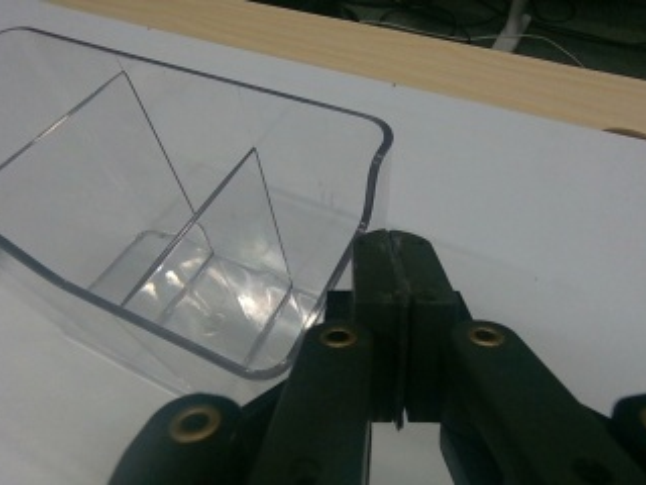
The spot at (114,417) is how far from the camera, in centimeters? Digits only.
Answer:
17.1
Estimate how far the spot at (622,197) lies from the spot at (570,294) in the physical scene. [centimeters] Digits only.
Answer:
6.7
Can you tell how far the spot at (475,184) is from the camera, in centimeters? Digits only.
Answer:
21.9
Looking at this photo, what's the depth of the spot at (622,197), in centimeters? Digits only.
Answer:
20.6
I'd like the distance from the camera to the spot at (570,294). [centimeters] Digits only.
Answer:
17.9
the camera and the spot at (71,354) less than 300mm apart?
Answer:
Yes.
